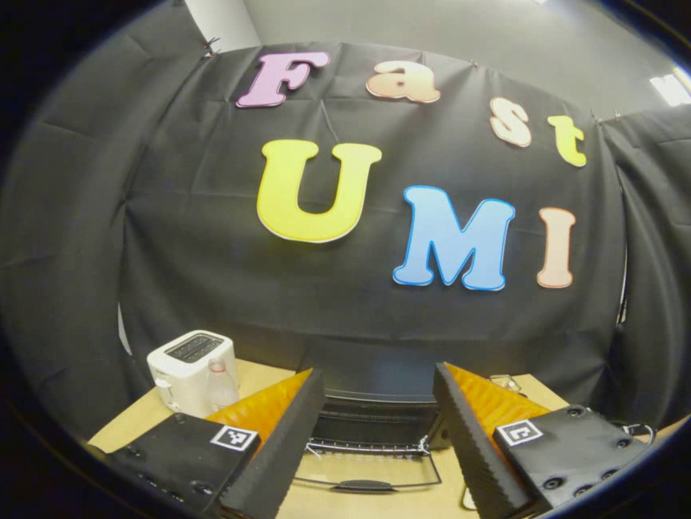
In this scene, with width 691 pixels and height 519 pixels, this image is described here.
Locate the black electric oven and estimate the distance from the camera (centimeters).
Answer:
(375, 419), 45.6 centimeters

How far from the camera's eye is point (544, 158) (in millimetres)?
641

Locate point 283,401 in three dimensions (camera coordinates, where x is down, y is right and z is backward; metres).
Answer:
(0.081, -0.033, -0.109)

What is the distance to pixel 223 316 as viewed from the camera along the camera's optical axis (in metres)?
0.716

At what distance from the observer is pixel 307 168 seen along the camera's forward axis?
69.2 centimetres

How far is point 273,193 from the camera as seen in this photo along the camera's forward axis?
0.680 meters

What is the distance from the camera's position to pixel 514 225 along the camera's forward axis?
0.659m

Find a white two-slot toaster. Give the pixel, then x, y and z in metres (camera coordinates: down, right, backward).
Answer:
[190, 366], at (0.244, -0.321, -0.409)

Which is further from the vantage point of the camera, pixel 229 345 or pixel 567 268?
pixel 567 268

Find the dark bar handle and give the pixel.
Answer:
[363, 485]

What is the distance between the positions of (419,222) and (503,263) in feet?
0.980

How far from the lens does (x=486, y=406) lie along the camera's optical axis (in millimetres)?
84

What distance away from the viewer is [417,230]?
26.65 inches

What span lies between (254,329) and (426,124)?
89.0cm

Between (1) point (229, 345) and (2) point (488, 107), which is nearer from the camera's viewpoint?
(1) point (229, 345)

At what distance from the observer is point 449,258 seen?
0.675 meters

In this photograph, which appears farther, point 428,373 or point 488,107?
point 488,107

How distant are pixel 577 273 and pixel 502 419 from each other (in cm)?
95.3

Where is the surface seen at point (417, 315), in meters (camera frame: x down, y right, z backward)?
(0.181, 0.202, -0.689)

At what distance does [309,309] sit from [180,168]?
0.670 metres
